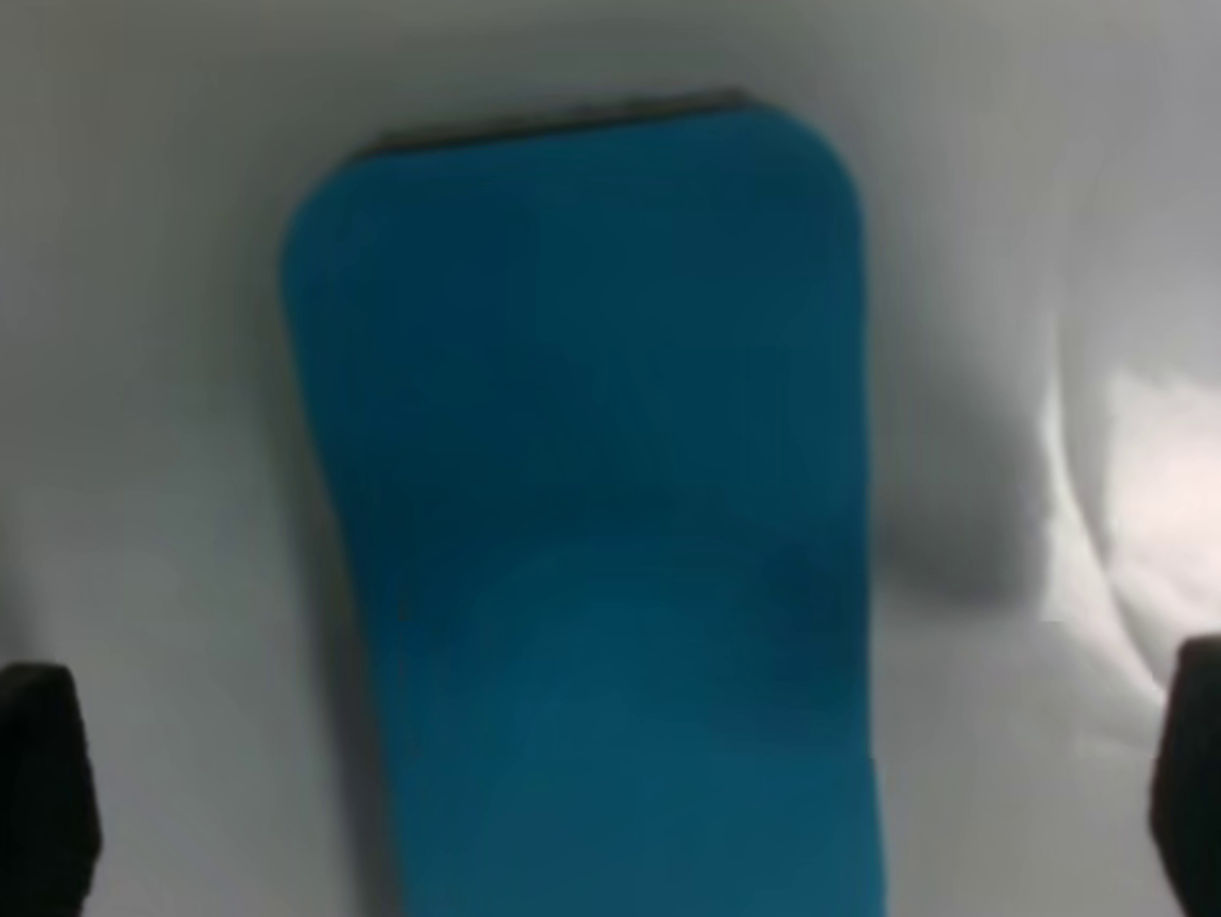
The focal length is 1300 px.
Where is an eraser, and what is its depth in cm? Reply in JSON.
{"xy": [588, 538], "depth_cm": 11.2}
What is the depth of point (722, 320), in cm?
10.6
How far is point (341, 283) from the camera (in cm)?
10.4
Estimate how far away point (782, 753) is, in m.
0.120
